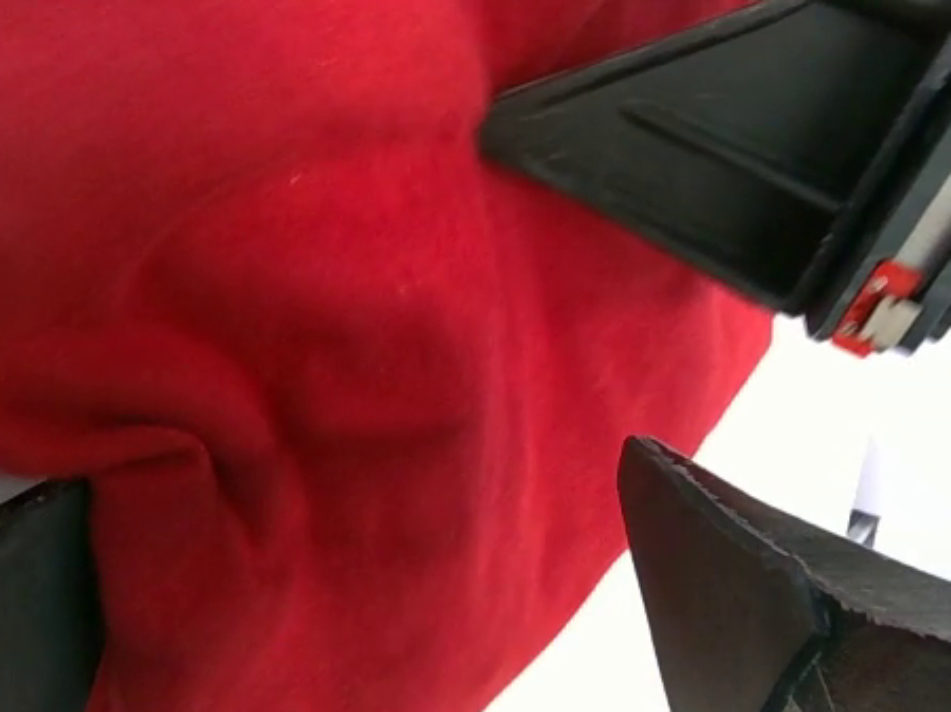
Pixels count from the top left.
How far left or right should I steer the arm to line up with the red t-shirt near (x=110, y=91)?
Left 3.3 cm
Along the gripper's pointing direction, would the red t-shirt lie beyond a 3.6 cm advance?
No
